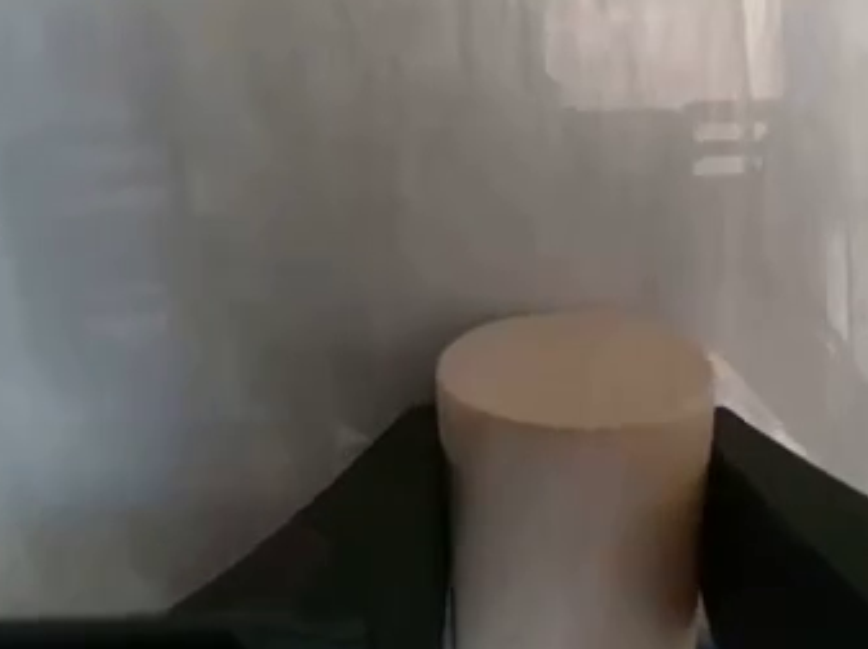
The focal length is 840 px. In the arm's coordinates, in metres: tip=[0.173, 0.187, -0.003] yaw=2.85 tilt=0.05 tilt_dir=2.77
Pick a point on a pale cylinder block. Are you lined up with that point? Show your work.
Pale cylinder block: pixel (575, 516)
Where the gripper would land: (577, 450)
Gap right in the image ≈ -0.004 m
Gap up in the image ≈ 0.009 m, ignoring height (the point only appears below the landing spot because of the viewpoint)
Image right, in the arm's axes = (cos(yaw), sin(yaw)) = (cos(2.85), sin(2.85)) = (-0.958, 0.287)
Image up, in the arm's axes = (-sin(yaw), cos(yaw)) = (-0.287, -0.958)
Move = gap right × image right + gap up × image up = -0.004 × (-0.958, 0.287) + 0.009 × (-0.287, -0.958) = (0.001, -0.010) m
Target = tip + move = (0.173, 0.187) + (0.001, -0.010) = (0.174, 0.177) m
Length of the move = √(0.001² + (-0.010)²) = 0.010 m
Lined up (within 0.02 m)? 0.010 < 0.02, so yes
